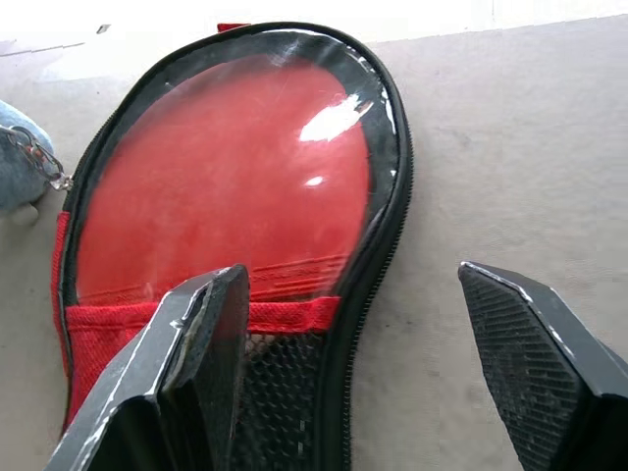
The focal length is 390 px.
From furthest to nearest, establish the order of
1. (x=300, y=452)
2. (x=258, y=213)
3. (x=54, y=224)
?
(x=54, y=224), (x=258, y=213), (x=300, y=452)

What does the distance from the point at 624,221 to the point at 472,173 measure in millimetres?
49

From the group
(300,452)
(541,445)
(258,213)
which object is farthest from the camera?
(258,213)

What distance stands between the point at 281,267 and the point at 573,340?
0.099 meters

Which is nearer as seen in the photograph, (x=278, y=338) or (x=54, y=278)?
(x=278, y=338)

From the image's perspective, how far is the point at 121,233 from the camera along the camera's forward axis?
18.0 cm

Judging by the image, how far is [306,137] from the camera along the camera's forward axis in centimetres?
16.7

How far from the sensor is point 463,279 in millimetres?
101

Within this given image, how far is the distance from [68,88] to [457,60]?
267 millimetres

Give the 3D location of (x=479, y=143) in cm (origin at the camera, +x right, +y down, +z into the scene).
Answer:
(6.5, -3.5, 14.7)

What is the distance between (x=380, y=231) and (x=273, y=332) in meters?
0.051

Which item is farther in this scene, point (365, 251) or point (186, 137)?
point (186, 137)

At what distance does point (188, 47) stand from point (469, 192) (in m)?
0.181

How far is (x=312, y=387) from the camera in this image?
0.122 m

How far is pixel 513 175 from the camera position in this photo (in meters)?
0.138

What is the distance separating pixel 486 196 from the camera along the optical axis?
0.138 meters

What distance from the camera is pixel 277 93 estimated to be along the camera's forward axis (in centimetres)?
18.7

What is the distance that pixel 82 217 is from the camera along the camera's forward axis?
0.191 meters

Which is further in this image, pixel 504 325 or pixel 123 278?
pixel 123 278

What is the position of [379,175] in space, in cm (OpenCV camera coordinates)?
(2.7, -2.3, 14.8)

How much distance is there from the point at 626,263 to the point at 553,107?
2.49 inches

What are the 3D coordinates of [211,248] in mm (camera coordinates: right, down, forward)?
(-41, 6, 163)

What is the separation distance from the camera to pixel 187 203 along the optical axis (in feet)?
0.582
